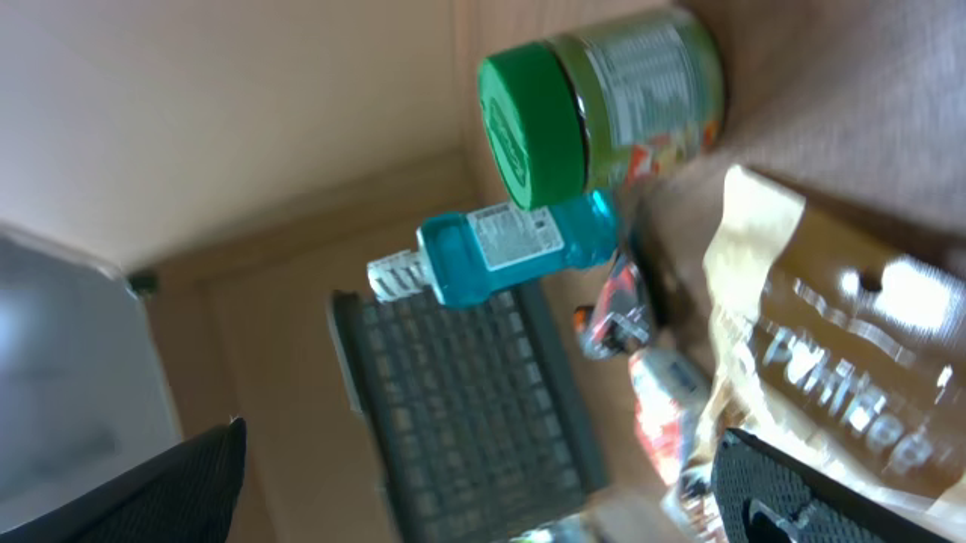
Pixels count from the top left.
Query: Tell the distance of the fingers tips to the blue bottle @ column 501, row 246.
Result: 25.2 cm.
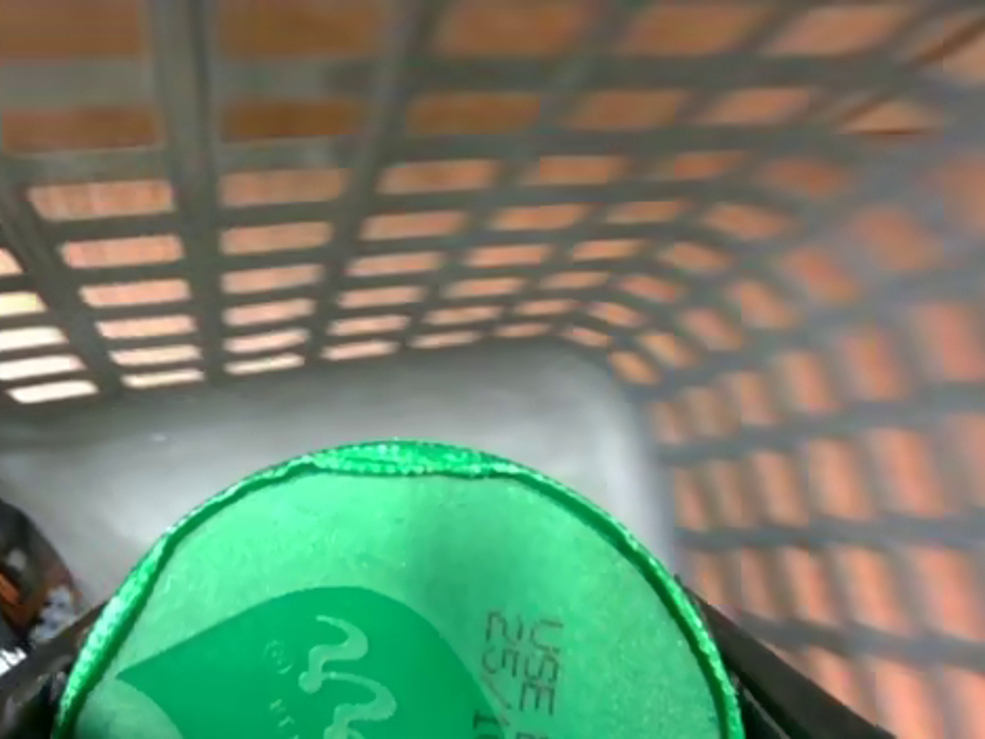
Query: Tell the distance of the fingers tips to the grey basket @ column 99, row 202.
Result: 10.0 cm.
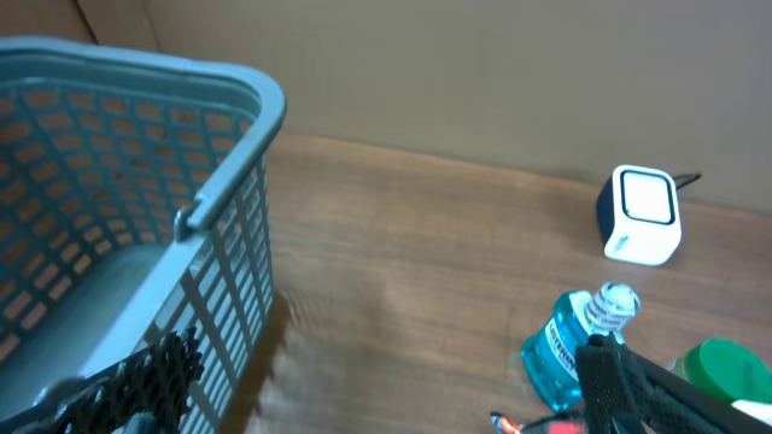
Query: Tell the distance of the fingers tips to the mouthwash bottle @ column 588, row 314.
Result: 30.2 cm.
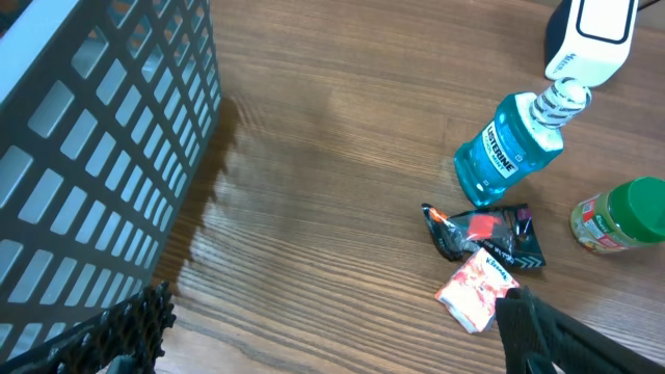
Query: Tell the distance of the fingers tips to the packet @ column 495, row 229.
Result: 33.6 cm.
